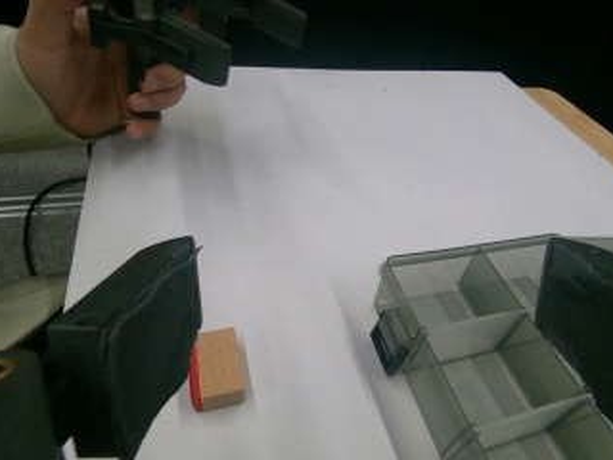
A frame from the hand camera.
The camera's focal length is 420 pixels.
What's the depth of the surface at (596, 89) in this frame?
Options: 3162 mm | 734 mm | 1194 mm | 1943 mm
1194 mm

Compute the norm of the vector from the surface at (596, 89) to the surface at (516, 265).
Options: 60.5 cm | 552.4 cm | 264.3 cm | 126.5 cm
126.5 cm

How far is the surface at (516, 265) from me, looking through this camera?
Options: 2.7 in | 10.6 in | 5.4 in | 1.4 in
10.6 in

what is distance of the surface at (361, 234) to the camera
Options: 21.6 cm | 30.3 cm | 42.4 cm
30.3 cm

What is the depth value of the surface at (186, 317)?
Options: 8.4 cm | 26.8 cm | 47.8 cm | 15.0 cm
8.4 cm

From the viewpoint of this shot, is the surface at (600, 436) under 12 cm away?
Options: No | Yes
No

